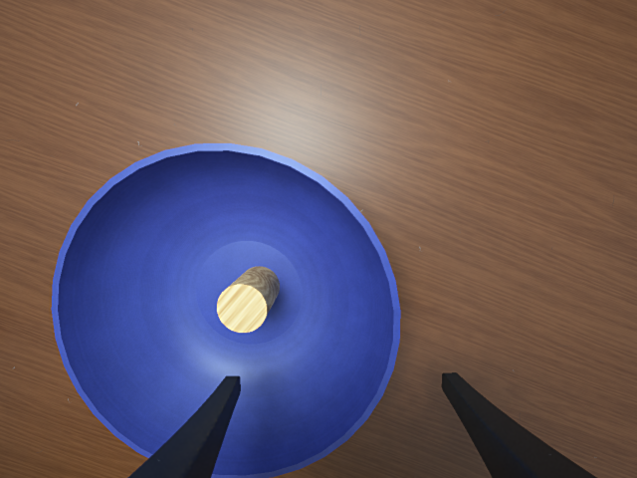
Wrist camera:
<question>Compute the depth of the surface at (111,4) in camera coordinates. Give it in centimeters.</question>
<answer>~17.5 cm</answer>
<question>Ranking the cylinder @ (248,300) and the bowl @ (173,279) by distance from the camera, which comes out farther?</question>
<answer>the bowl</answer>
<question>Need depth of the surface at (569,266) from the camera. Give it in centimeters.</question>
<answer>~18.4 cm</answer>
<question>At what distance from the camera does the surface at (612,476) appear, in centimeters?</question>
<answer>~20.1 cm</answer>
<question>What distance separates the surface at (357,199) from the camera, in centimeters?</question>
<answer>~18.4 cm</answer>
